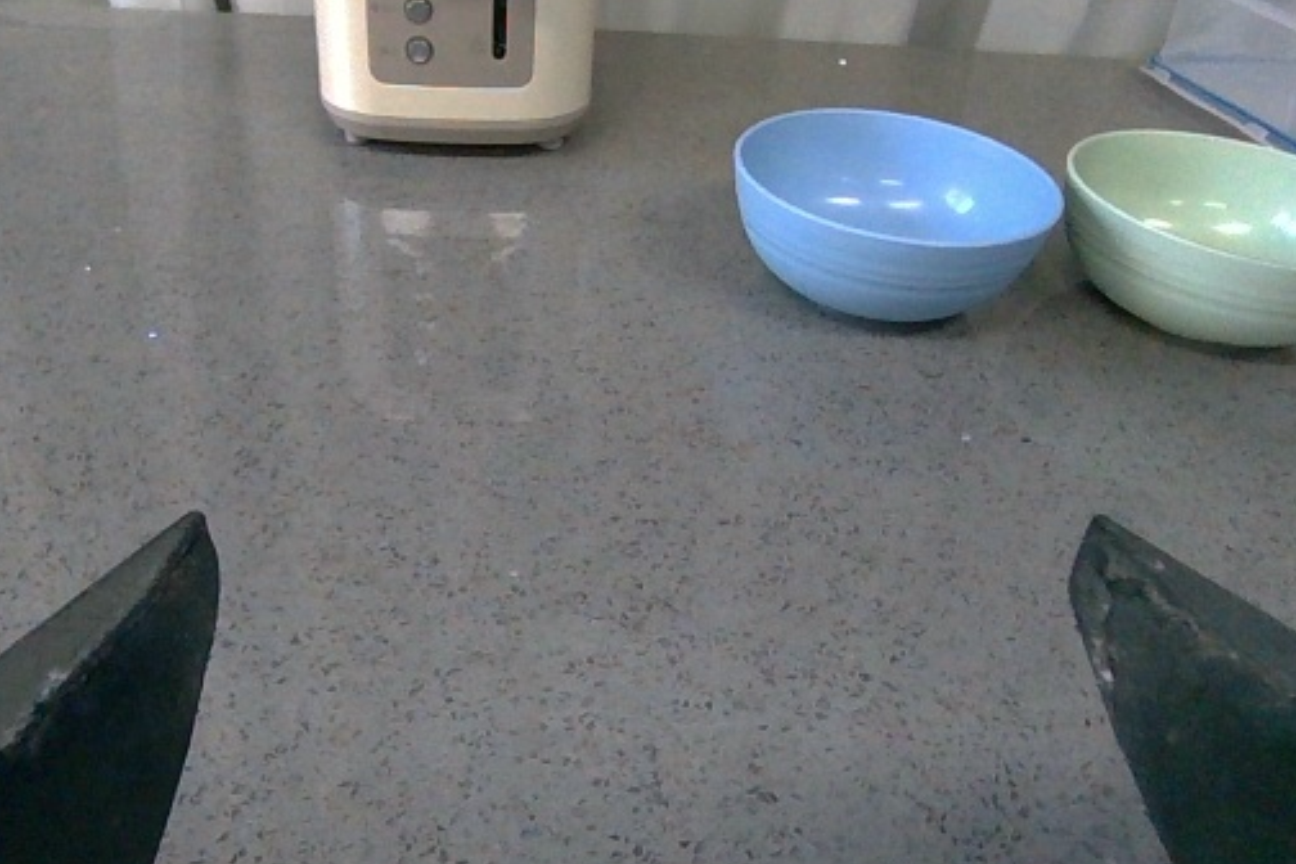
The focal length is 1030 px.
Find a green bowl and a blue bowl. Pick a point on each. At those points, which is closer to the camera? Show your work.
Green bowl: at (1184, 263), depth ≈ 39.2 cm
Blue bowl: at (844, 186), depth ≈ 48.9 cm
Compare the depths: 39.2 < 48.9
Closer: green bowl
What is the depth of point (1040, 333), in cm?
43.4
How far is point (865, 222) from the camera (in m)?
0.48
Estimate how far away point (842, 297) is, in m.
0.41
